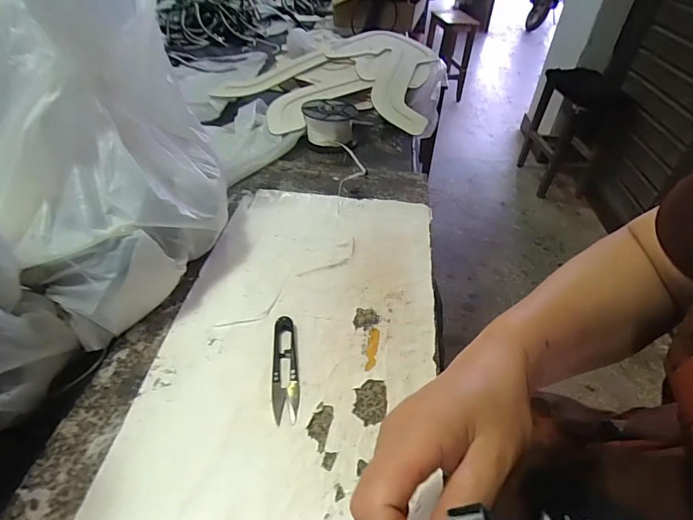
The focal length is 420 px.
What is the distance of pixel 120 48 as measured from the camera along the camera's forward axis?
0.388 meters

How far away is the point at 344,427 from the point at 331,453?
0.075ft

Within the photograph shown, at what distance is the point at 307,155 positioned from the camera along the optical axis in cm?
69.6

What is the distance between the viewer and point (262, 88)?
902 mm

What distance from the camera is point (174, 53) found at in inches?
44.43

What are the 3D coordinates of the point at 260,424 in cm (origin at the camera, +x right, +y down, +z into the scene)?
(-6.8, 13.0, 33.2)

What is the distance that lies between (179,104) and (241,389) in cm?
32.5

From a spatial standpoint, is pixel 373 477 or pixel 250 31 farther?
pixel 250 31

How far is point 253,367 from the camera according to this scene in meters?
0.370

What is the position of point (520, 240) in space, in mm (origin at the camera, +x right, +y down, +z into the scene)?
(753, -82, 1810)

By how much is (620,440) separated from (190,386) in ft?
1.198

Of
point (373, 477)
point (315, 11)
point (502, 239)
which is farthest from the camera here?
point (502, 239)

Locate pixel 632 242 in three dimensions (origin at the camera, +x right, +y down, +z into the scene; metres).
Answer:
(0.225, -0.014, 0.329)

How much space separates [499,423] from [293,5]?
1.700 meters

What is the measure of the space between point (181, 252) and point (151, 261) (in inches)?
1.61

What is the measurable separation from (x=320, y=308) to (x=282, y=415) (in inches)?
4.77

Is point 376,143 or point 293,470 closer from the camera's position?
point 293,470

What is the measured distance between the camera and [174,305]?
0.422m

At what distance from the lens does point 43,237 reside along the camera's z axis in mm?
349

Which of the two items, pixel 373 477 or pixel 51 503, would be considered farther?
pixel 51 503

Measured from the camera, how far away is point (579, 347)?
281mm

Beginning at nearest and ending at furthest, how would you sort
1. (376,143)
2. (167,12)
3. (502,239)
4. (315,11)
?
1. (376,143)
2. (167,12)
3. (315,11)
4. (502,239)

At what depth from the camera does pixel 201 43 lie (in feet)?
3.956
